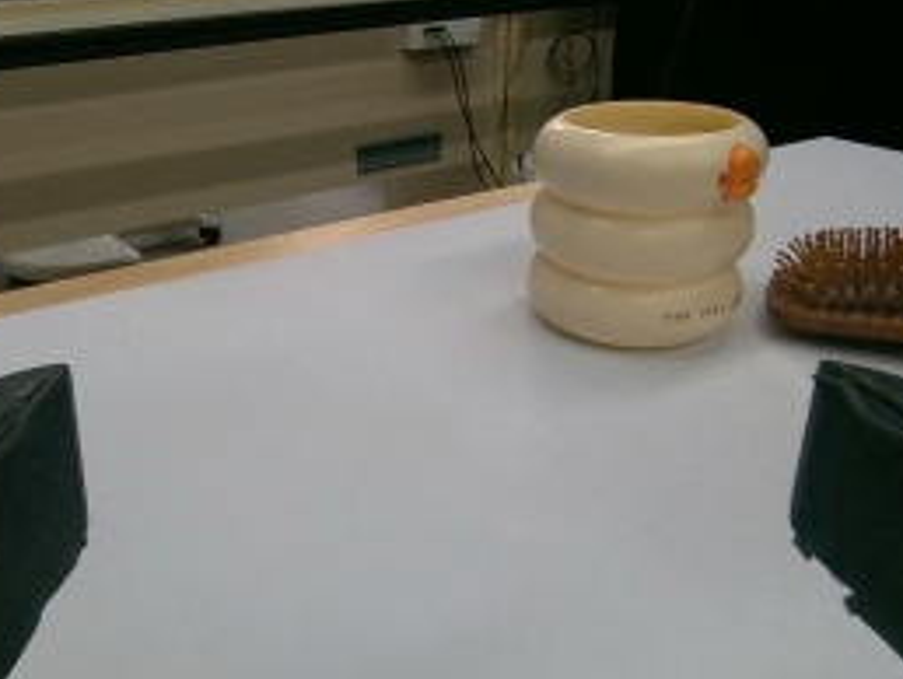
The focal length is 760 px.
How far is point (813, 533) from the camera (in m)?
0.09
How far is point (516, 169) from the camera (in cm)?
182.2
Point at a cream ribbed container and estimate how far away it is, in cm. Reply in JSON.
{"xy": [649, 166], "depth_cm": 31.5}
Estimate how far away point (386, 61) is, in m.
1.57
